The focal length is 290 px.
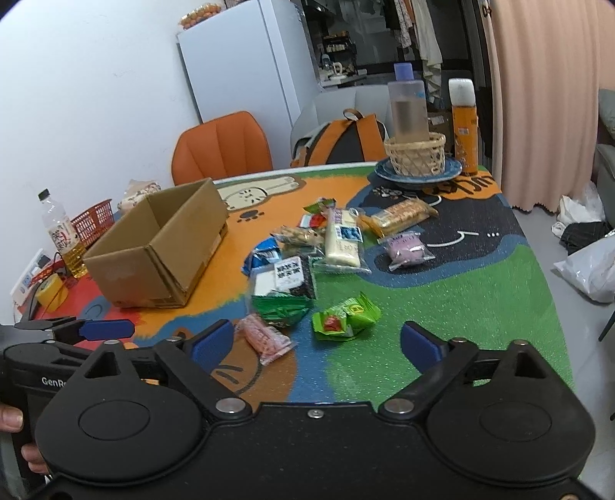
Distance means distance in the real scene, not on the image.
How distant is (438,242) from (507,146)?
1.488 m

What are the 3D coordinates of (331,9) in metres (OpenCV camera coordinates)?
(0.170, -2.548, 2.192)

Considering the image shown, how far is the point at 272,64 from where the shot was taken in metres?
1.070

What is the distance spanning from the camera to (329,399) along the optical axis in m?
0.211

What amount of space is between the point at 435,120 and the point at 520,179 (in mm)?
1446

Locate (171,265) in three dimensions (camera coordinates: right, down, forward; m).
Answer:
(-0.174, 0.014, 0.316)

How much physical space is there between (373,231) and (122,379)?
13.84 inches

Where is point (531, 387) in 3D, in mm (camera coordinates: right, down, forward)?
(55, 34, 51)

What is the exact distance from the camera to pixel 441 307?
0.851 feet

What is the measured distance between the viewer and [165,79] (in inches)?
41.70

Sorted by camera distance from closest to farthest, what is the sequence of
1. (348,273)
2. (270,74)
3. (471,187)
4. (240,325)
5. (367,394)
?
(367,394), (240,325), (348,273), (471,187), (270,74)

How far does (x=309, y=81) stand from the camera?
1.341 meters

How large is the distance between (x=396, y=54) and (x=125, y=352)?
354.7 centimetres

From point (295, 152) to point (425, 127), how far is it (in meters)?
0.662

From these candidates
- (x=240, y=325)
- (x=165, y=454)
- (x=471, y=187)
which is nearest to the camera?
(x=165, y=454)

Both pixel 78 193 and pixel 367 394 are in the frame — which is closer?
pixel 367 394

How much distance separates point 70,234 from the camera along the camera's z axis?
472 millimetres

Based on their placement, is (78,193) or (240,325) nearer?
(240,325)

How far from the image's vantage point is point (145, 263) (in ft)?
0.968

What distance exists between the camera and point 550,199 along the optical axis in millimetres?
1394

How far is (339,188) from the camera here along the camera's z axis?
0.542m

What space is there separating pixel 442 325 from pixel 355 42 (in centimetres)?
343.4

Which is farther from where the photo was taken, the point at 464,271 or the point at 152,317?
the point at 152,317
